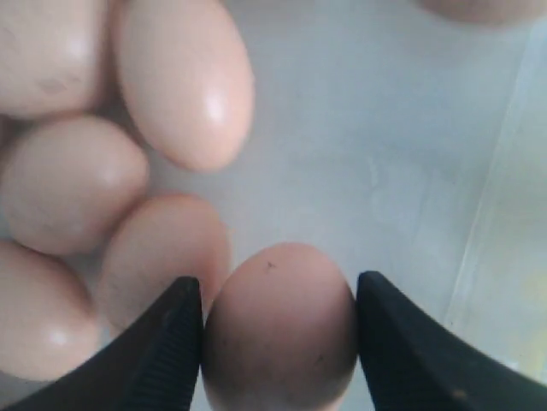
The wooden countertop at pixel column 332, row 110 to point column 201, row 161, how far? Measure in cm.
No wooden countertop in view

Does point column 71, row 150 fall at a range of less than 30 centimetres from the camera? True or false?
True

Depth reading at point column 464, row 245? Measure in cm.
About 17.6 centimetres

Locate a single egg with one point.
column 278, row 329

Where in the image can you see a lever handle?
No lever handle in this image

